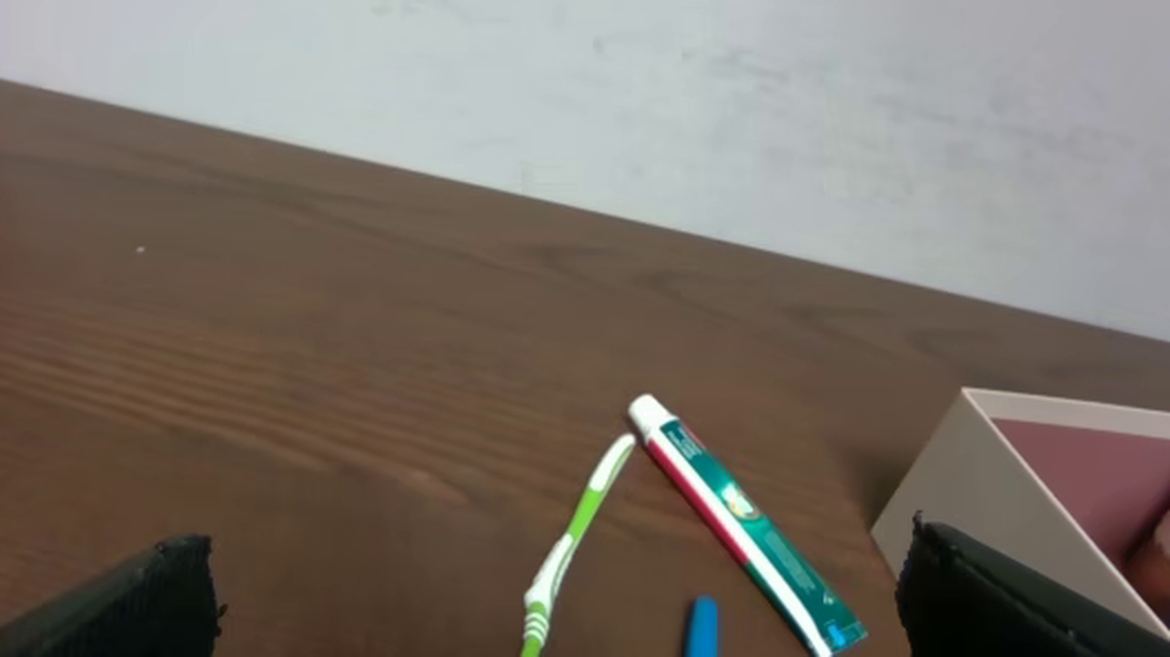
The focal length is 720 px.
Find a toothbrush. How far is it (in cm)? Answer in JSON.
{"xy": [542, 595], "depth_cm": 27.7}
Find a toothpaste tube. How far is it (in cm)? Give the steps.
Location: (809, 602)
Endpoints: (638, 397), (844, 648)
Size in the image = √((844 − 638)² + (648 − 397)²) = 325 px
Physical size ≈ 14.5 cm
Depth = focal length × physical size ÷ size in the image = 720 × 14.5 ÷ 325 = 32.1 cm
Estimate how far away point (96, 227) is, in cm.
45.3
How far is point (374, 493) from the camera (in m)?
0.32
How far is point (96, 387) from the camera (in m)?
0.34
